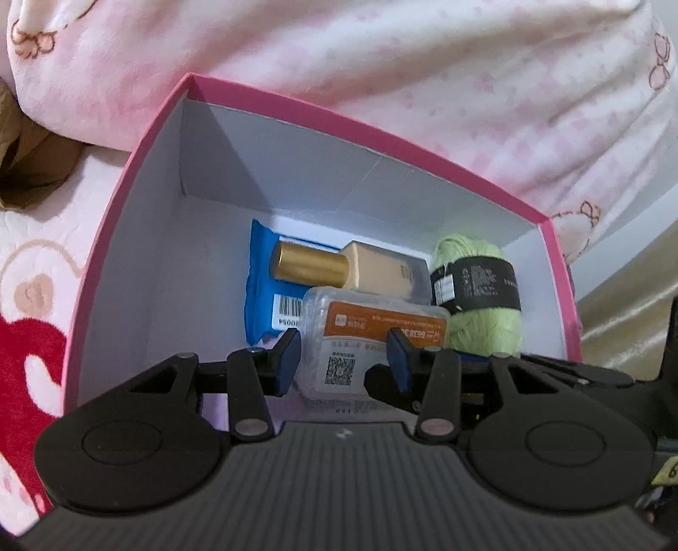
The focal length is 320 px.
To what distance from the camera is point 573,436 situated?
50 millimetres

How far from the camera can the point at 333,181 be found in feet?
0.657

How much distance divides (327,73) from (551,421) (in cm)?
18.6

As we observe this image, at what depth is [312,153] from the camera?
7.19 inches

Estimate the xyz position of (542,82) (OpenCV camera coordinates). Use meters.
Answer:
(0.133, -0.130, 0.156)

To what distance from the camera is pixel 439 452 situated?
53 mm

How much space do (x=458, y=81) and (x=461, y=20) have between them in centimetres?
4.1

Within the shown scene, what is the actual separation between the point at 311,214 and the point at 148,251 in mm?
118

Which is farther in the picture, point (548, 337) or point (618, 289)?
point (618, 289)

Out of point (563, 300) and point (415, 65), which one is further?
point (563, 300)

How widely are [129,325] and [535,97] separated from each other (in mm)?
276

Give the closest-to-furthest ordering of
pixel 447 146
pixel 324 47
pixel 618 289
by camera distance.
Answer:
1. pixel 324 47
2. pixel 447 146
3. pixel 618 289

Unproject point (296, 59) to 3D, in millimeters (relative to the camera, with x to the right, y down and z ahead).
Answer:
(-28, -121, 149)

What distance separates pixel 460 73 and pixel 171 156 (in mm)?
178

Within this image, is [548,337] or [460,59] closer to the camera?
[460,59]

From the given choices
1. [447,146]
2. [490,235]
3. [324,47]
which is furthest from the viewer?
[490,235]

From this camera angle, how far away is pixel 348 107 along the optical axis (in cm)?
16.7

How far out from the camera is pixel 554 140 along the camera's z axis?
0.592ft

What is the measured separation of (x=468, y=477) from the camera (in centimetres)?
4.6

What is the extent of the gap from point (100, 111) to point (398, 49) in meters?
0.200

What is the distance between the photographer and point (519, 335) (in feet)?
0.698

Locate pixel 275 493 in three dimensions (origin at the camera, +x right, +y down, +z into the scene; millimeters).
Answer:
(-12, 37, 43)

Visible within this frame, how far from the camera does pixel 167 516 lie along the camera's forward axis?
0.113ft
